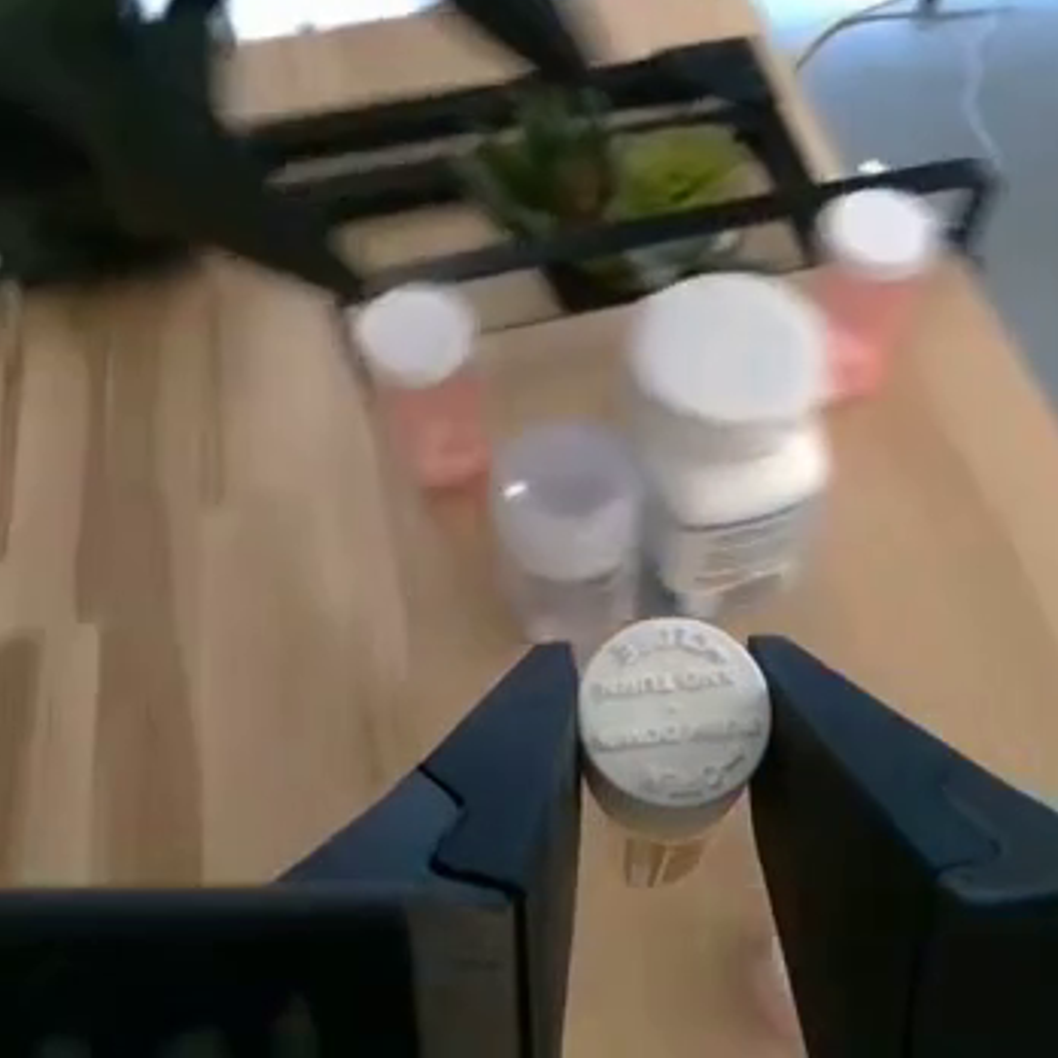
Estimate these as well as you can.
To line the white cap located at (x=414, y=329) up horizontally with the white jar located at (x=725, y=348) in the image, which way should it slide, left or right? Answer: right
Is it wrong to say the white cap located at (x=414, y=329) isn't to the left of the white jar? Answer: yes
